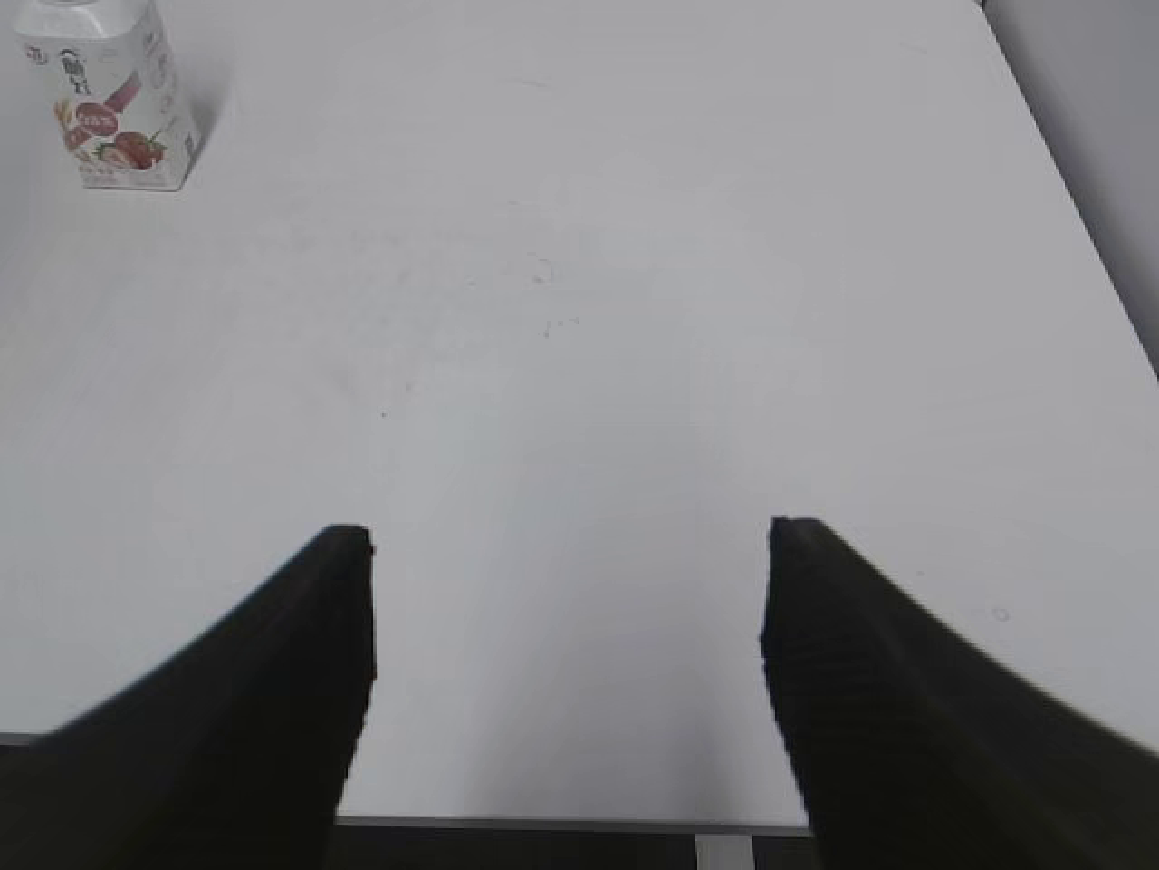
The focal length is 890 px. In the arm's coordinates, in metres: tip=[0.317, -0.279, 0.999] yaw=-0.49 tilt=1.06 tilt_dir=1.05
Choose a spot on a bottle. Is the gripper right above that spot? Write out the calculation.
Bottle: at (102, 58)
Where the gripper would land: below the picture
Gap right in the picture ≈ -0.216 m
Gap up in the picture ≈ 0.346 m
Picture right, in the arm's axes = (cos(yaw), sin(yaw)) = (cos(-0.49), sin(-0.49)) = (0.882, -0.471)
Picture up, in the arm's axes = (-sin(yaw), cos(yaw)) = (0.471, 0.882)
Move = gap right · picture right + gap up · picture up = -0.216 · (0.882, -0.471) + 0.346 · (0.471, 0.882) = (-0.028, 0.407) m
New position = tip + move = (0.317, -0.279) + (-0.028, 0.407) = (0.289, 0.128) m
Length of the move = √((-0.028)² + 0.407²) = 0.408 m
Lined up (within 0.02 m)? 0.408 ≥ 0.02, so no
